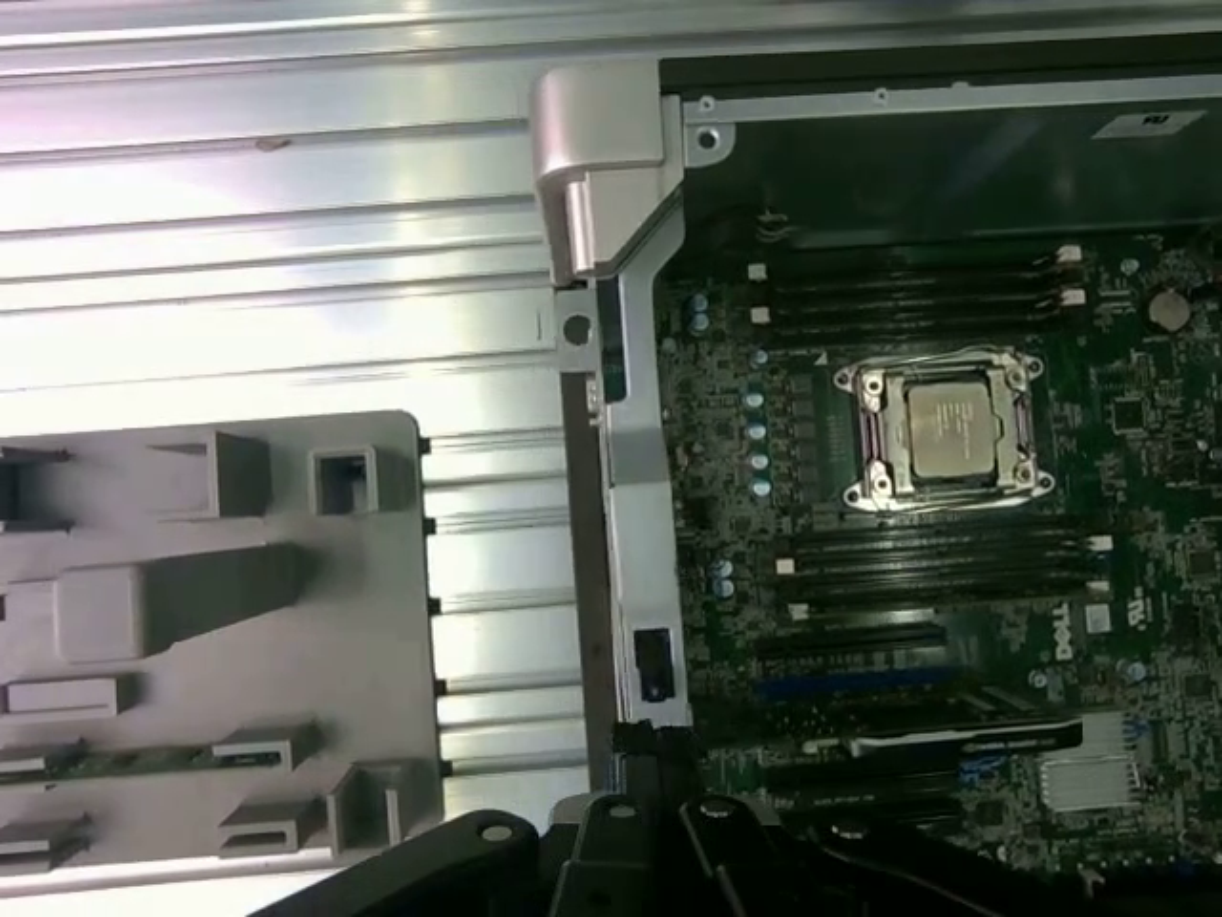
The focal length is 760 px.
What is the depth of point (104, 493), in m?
0.36
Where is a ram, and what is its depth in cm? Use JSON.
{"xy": [136, 759], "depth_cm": 35.1}
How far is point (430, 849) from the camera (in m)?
0.10
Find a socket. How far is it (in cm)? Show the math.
Location: (951, 423)
Edges: (857, 436), (1033, 425)
Size in the image = sqrt((1033 - 857)^2 + (436 - 425)^2) = 176 px
Real size ≈ 8.5 cm
Distance = focal length * real size / size in the image = 760 * 8.5 / 176 = 36.7 cm
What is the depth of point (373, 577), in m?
0.37
